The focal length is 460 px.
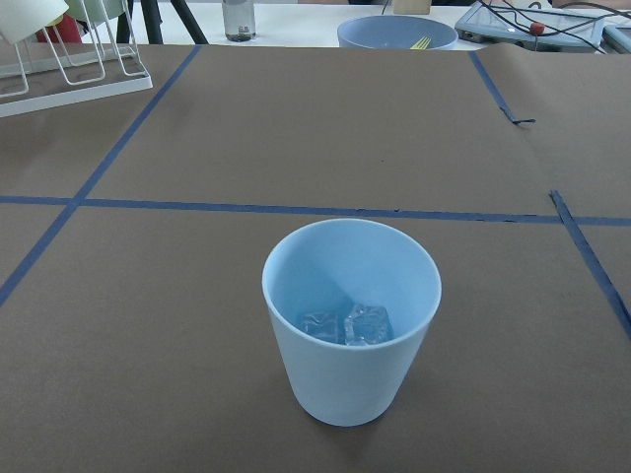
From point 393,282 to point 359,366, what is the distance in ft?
0.207

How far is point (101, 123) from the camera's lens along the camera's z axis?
49.4cm

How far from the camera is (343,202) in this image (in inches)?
15.13

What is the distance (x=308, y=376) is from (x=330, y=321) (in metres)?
0.048

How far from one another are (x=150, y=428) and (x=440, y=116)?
420mm

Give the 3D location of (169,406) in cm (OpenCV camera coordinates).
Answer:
(-7.8, 8.9, 24.4)

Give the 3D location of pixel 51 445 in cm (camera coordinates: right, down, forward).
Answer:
(-13.2, 10.3, 22.8)

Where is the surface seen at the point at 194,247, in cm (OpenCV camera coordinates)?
(-9.0, 0.7, 34.1)

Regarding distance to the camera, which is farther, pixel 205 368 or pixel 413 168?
pixel 413 168

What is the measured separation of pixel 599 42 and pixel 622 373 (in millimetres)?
916

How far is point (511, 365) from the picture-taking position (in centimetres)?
26.3

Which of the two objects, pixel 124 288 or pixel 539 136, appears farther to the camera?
pixel 539 136

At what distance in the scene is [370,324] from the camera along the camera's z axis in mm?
242

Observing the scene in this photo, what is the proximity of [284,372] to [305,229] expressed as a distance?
0.299ft

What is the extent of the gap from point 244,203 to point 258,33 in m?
0.811

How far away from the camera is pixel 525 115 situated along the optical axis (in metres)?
0.507

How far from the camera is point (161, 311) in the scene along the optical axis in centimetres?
29.4

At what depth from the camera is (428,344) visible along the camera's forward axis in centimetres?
27.4

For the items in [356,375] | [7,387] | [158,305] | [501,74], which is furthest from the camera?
[501,74]

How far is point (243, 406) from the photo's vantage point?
24.4 cm

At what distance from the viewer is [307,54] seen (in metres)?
0.656

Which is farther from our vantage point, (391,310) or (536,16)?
(536,16)

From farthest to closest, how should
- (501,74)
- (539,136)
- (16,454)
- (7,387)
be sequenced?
(501,74), (539,136), (7,387), (16,454)
